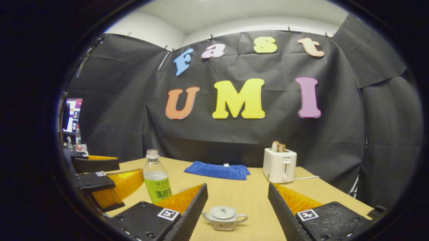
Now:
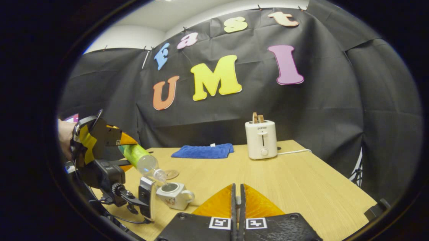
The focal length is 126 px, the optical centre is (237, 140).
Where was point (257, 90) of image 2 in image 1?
[279, 120]
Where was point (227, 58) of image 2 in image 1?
[254, 81]
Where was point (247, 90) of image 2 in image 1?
[269, 118]
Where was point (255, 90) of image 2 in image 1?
[278, 119]
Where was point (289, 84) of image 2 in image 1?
[308, 118]
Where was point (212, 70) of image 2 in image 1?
[238, 91]
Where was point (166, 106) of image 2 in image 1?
[181, 116]
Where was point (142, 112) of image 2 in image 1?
[150, 116]
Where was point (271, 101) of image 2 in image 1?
[290, 131]
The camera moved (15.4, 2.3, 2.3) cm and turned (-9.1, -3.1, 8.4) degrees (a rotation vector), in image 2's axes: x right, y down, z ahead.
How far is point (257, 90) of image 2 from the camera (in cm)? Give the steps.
Same point in image 1: (279, 120)
Lens distortion: too large to triangulate
Depth: about 69.6 cm
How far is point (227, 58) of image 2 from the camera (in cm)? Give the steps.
Same point in image 1: (254, 81)
Lens distortion: too large to triangulate
Depth: about 71.1 cm
